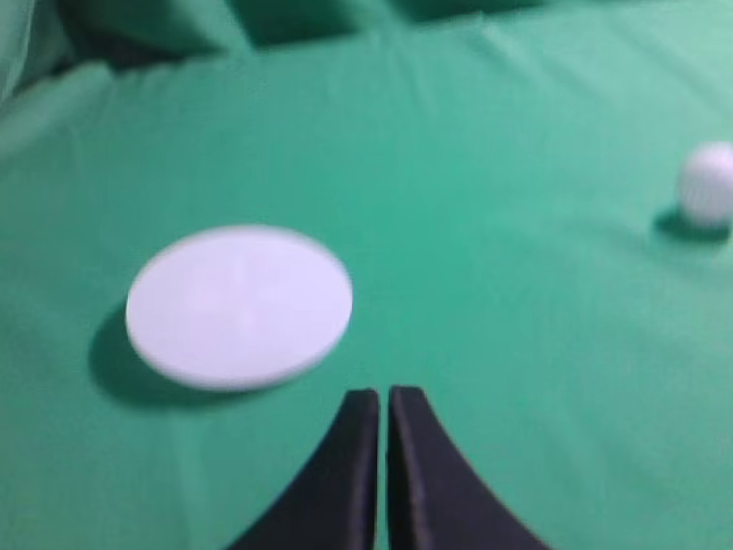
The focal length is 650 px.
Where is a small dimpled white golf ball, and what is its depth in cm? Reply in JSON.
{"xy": [719, 173], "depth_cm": 35.4}
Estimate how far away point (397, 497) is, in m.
0.096
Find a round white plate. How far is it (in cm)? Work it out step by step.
Position in the image: (237, 307)
Opposite edges: (127, 307), (351, 307)
Size in pixels = 351 − 127 = 224 px
Real size ≈ 11.7 cm
Distance = focal length × real size / size in pixels = 650 × 11.7 / 224 = 34.0 cm
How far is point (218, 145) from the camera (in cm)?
50.8
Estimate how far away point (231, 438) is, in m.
0.285
